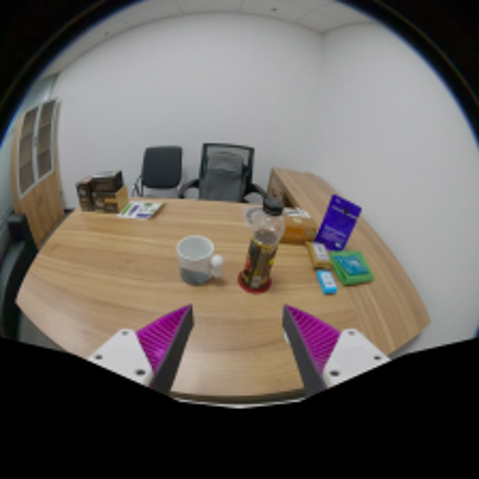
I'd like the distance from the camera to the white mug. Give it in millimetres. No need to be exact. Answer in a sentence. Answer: The camera's distance to the white mug comes out to 408 mm.
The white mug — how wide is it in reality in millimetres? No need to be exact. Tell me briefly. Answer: The width of the white mug is 99 mm.
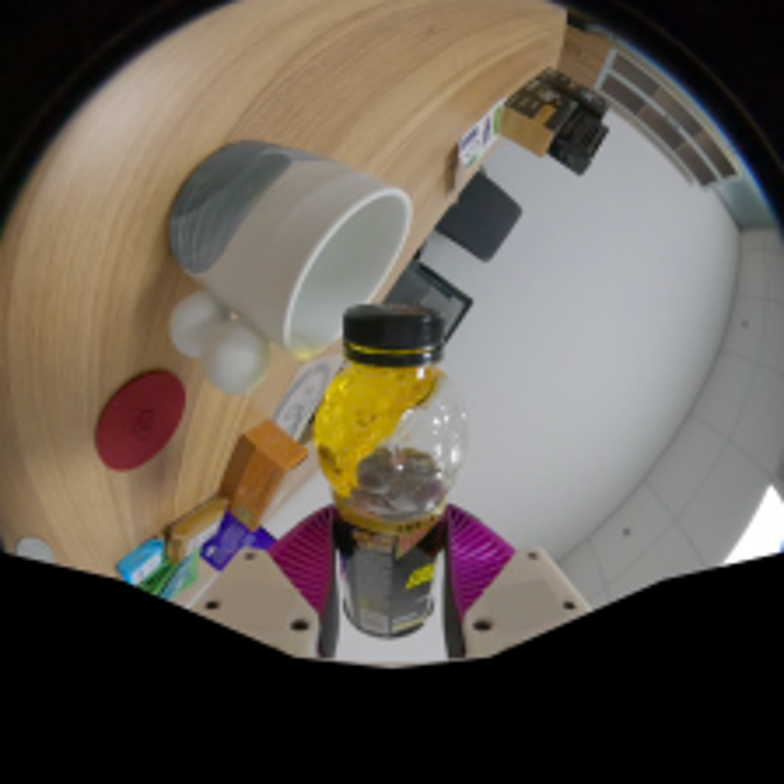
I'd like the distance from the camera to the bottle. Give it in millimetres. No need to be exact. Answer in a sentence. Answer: The camera's distance to the bottle comes out to 94 mm.
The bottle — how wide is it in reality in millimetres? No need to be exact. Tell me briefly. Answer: The width of the bottle is 46 mm.
